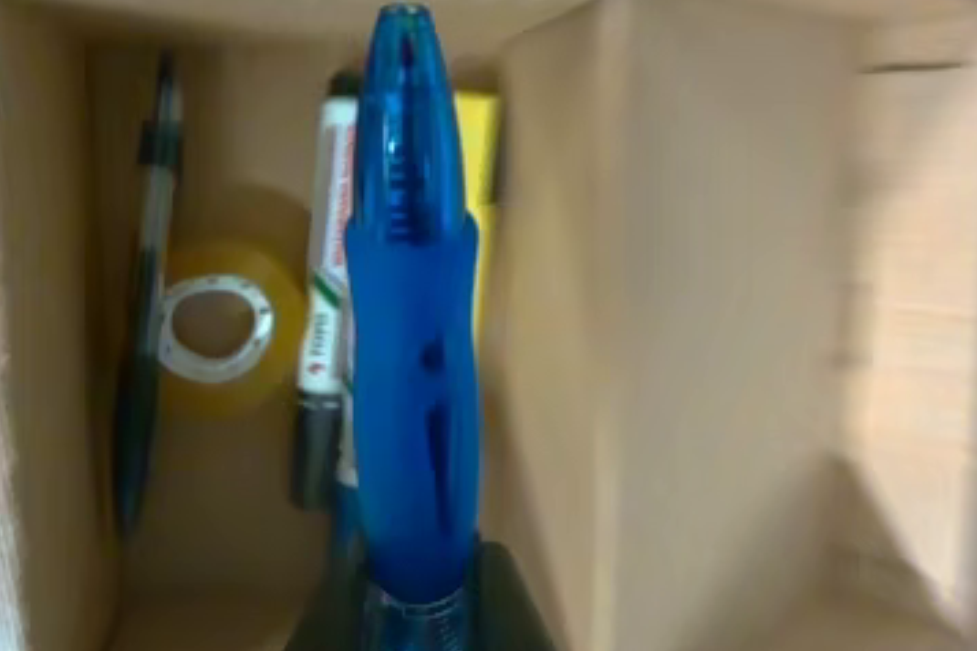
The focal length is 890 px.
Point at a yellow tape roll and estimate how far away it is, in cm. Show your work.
Pixel: (212, 384)
Edge pixels: (225, 418), (239, 243)
Span in pixels = sqrt((239 - 225)**2 + (418 - 243)**2) = 176 px
Physical span ~ 5.6 cm
Distance = focal length * physical span / span in pixels = 890 * 5.6 / 176 = 28.3 cm
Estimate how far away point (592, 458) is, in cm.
21.6
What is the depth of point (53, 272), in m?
0.23
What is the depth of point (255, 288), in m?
0.28
